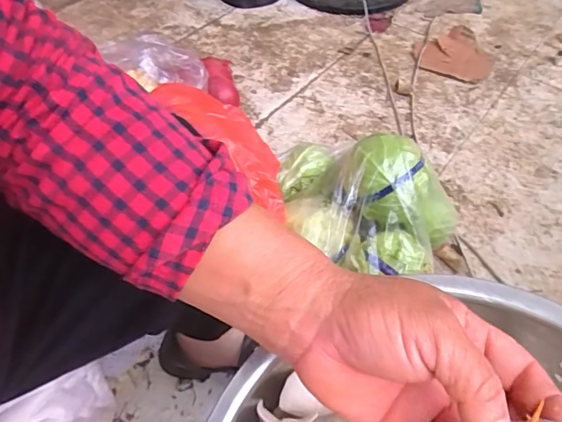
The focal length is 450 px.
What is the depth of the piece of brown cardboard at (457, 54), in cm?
120.4
